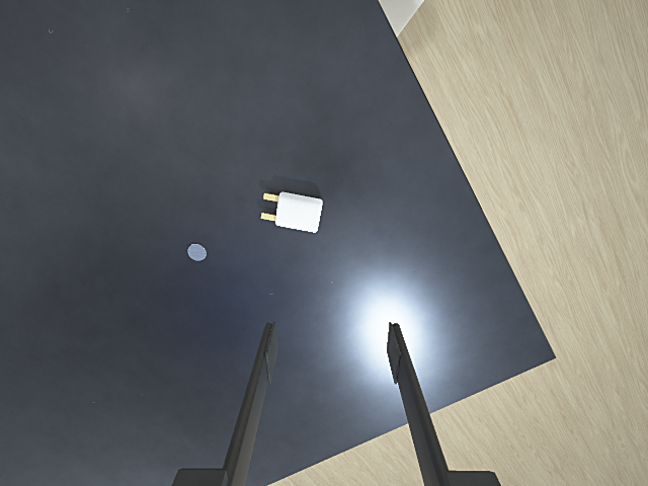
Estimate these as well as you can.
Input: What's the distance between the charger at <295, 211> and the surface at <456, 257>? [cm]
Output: About 19.8 cm, straight-line.
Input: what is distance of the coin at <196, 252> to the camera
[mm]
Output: Close to 349 mm.
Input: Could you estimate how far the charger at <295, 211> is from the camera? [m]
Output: 0.311 m from the camera.
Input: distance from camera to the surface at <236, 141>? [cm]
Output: I'd estimate 30.6 cm.
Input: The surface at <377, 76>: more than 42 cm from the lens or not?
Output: No
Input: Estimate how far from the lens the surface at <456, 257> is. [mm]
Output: Roughly 350 mm.
